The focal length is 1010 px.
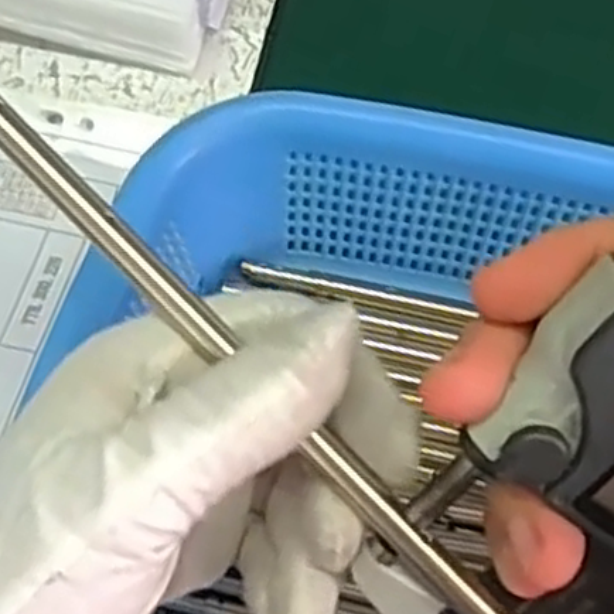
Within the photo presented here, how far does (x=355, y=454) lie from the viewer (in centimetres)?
20.8

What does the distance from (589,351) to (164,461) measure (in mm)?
78

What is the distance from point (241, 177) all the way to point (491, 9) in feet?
0.957

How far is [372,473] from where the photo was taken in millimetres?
209

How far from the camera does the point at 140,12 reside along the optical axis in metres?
0.374

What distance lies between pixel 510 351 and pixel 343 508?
48mm

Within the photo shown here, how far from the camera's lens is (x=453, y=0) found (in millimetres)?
551

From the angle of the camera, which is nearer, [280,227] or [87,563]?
[87,563]

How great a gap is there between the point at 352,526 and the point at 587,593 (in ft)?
0.168

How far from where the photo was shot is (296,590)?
0.212 metres

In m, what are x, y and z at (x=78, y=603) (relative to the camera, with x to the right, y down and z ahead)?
(-0.040, 0.052, 0.182)

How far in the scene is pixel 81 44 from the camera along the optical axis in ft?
1.274

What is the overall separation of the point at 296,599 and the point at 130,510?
0.159 feet

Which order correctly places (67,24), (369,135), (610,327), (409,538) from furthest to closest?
(67,24), (369,135), (409,538), (610,327)

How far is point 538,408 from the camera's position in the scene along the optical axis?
18.8 cm

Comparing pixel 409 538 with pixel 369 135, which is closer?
pixel 409 538

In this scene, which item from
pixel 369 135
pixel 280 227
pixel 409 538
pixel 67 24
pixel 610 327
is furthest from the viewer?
pixel 67 24

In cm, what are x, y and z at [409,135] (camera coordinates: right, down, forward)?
(3.2, -5.3, 30.9)

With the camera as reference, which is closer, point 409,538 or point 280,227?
point 409,538

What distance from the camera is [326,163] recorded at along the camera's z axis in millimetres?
320

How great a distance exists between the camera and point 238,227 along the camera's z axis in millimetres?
329

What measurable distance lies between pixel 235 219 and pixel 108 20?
109 mm

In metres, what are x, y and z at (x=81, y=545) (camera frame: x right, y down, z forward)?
(-0.040, 0.042, 0.180)
